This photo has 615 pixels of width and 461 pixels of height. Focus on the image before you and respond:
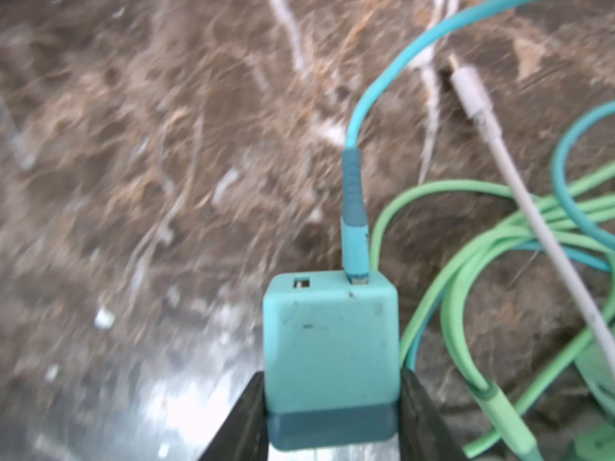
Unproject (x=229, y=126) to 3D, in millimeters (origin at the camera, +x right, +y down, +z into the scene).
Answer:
(-30, -39, 111)

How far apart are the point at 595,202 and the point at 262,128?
0.131 metres

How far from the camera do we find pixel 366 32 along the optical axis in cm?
10.3

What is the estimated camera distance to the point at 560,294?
97mm

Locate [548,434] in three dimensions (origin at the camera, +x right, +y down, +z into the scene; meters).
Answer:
(0.097, 0.077, 0.099)

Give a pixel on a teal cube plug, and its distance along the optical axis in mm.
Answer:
(331, 339), 77 mm

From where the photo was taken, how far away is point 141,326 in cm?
11.9

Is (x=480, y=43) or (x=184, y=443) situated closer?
(x=480, y=43)

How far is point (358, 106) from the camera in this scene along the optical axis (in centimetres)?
10.3

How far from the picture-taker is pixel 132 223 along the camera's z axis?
4.61 inches

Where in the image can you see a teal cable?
[362, 116]

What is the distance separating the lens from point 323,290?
0.259 feet

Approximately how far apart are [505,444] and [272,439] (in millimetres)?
95

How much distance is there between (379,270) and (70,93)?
139 mm

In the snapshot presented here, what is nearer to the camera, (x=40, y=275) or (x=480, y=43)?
(x=480, y=43)

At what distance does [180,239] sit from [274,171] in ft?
0.150

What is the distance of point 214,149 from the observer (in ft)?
0.367

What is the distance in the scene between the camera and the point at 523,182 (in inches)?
3.85
